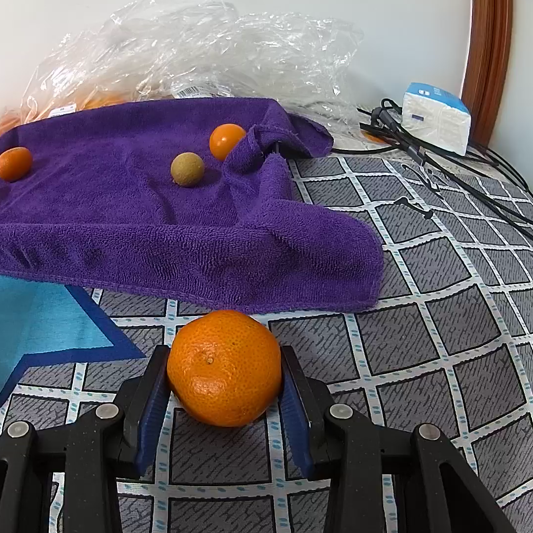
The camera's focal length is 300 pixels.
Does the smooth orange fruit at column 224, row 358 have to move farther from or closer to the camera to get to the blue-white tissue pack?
farther
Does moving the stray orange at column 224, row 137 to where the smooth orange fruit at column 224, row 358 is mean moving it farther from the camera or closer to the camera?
closer
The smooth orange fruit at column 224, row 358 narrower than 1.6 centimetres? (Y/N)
N
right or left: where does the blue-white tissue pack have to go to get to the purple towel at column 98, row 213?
left
